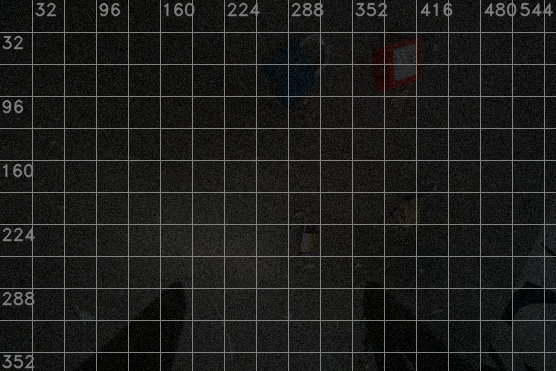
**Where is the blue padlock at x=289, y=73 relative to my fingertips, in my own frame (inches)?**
right 0.7 inches; up 3.2 inches; forward 5.1 inches

